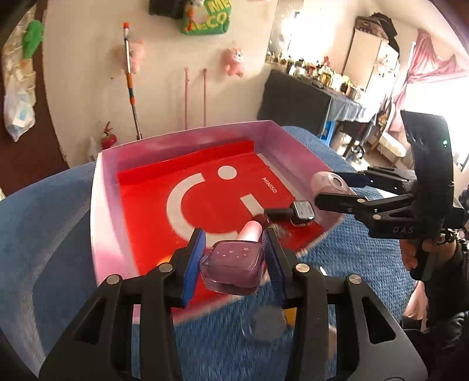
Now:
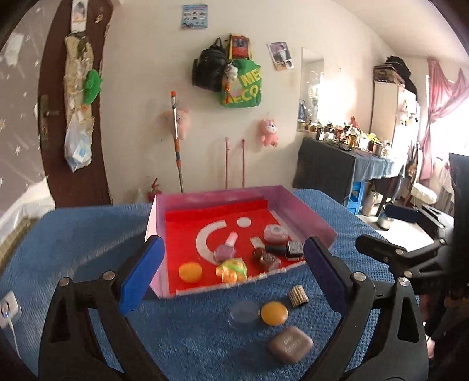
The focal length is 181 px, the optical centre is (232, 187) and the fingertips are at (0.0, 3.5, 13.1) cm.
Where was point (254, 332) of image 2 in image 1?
[278, 338]
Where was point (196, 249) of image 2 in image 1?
[169, 221]
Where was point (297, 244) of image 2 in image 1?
[305, 204]
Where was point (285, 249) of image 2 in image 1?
[291, 212]
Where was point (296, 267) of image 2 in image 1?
[314, 243]
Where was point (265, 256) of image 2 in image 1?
[272, 229]
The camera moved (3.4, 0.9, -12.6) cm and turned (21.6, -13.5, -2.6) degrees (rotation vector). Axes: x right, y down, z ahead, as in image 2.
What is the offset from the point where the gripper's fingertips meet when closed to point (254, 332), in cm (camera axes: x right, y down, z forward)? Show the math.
Same point in image 1: (278, 338)
Lens distortion: too large to triangulate
Depth by eye ≈ 18.2 cm
Right of the camera ≈ 2.9 cm
Down from the camera ≈ 19.4 cm
Offset = (right, down, depth) - fingertips = (2.9, 19.4, 18.2) - (0.0, 3.5, 13.1) = (2.9, 15.9, 5.1) cm
Between the fingers? no
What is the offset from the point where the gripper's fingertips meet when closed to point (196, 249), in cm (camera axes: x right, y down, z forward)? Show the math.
Same point in image 1: (169, 221)
Lens distortion: small
Without the rotation = (169, 221) rotated by (-21.6, 13.5, 2.6) degrees = (205, 294)
Parallax in y = 294 - 249 = 45 px
Pixels from centre = 294 - 187 = 107 px
Depth = (focal length * move down - pixels from centre * move ahead) / parallax = (181 * 0.9 - 107 * (-12.6)) / 45 = (162.9 - (-1348.2)) / 45 = 1511.1 / 45 = 33.6 cm
Right of the camera ≈ -7.1 cm
Down from the camera ≈ 12.3 cm
Offset = (right, down, depth) - fingertips = (-7.1, 12.3, 33.6) - (0.0, 3.5, 13.1) = (-7.1, 8.8, 20.5) cm
Between the fingers? no
